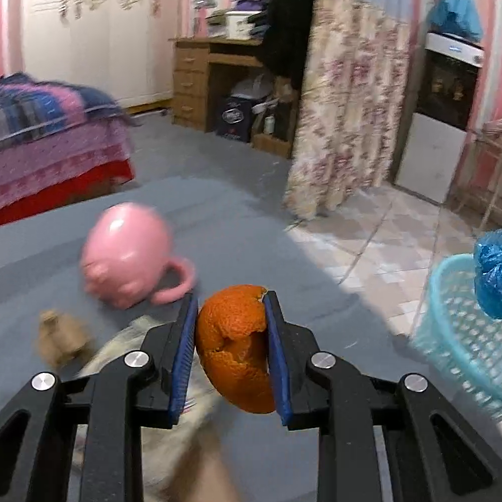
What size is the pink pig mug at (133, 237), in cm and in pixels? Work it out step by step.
Real span: about 8.6 cm
Opposite edges: (129, 202), (142, 299)
Span in the image = sqrt((142 - 129)^2 + (299 - 202)^2) = 98 px
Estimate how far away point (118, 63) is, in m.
2.343
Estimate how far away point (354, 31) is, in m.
0.862
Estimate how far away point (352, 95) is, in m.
1.040
